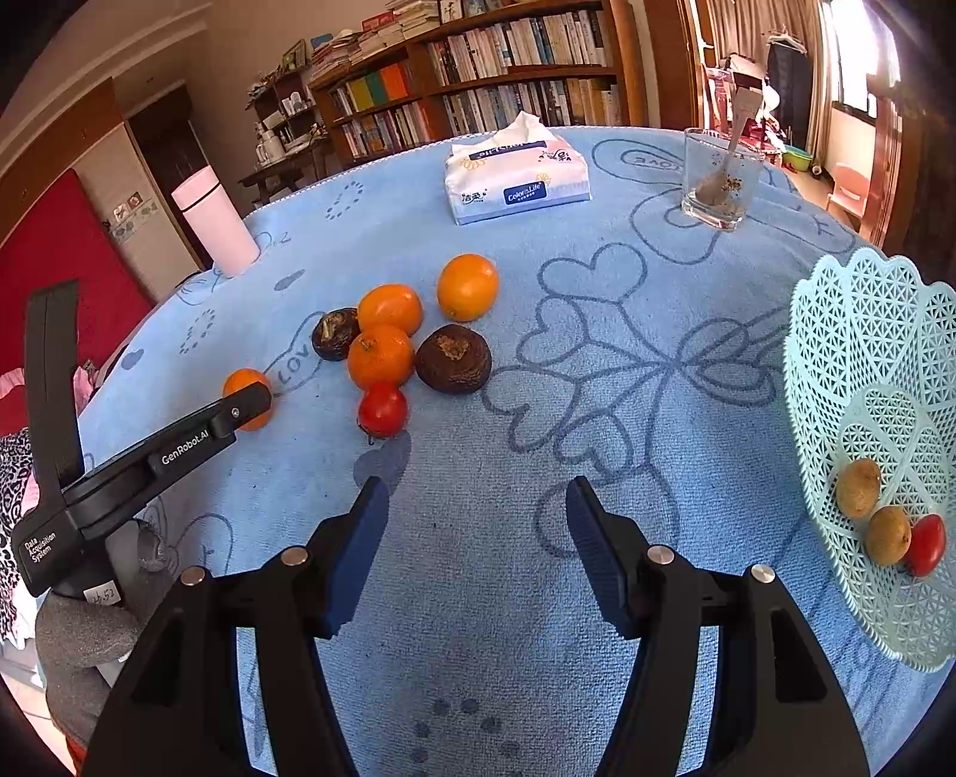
Q1. What's the camera depth reading for the red tomato at pixel x=383, y=408?
A1. 17.8 centimeters

Q2. Work out how far the red tomato at pixel x=383, y=408 is from the tissue pack at pixel x=523, y=168.
A2. 23.4 centimeters

Q3. Is the breadth of the red tomato at pixel x=383, y=408 smaller than 1.4 centimeters? Answer yes or no.
A3. No

